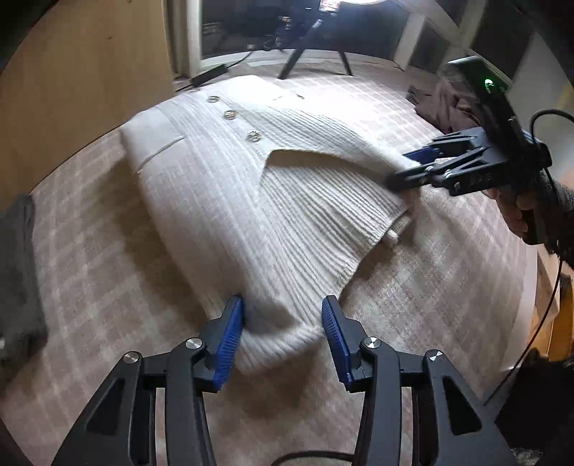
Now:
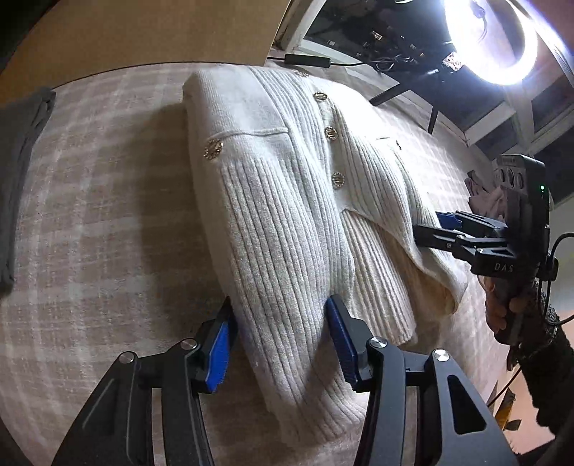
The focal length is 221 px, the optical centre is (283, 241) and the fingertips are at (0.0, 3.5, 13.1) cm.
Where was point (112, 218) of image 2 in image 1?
[104, 249]
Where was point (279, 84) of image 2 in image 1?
[177, 106]
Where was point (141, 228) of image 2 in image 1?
[125, 245]
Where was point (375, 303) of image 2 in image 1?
[328, 219]
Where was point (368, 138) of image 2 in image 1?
[265, 103]
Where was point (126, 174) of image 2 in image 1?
[104, 219]
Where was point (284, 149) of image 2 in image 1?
[181, 151]
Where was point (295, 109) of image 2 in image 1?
[190, 117]
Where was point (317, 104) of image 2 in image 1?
[211, 104]
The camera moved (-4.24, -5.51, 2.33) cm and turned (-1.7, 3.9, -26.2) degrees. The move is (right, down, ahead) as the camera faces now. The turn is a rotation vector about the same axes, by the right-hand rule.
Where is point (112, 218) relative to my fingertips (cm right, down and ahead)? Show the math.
Match in image 1: (104, 249)
Lens distortion: too large to triangulate
Depth by eye ≈ 11.4 cm
Right of the camera ≈ -11.4 cm
Down from the camera ≈ -1.5 cm
Offset = (right, down, depth) - fingertips = (-11.4, -1.5, 11.4) - (0.0, 3.5, 13.1) = (-11.4, -5.0, -1.7) cm
Between the fingers? no
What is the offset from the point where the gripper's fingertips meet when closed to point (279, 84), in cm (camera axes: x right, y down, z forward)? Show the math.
Match in image 1: (177, 106)
Lens distortion: too large to triangulate
Depth by eye ≈ 14.9 cm
Right of the camera ≈ -0.3 cm
Down from the camera ≈ -13.1 cm
Offset = (right, down, depth) - fingertips = (-0.3, -13.1, 14.9) - (0.0, 3.5, 13.1) = (-0.3, -16.6, 1.8) cm
Between the fingers? no
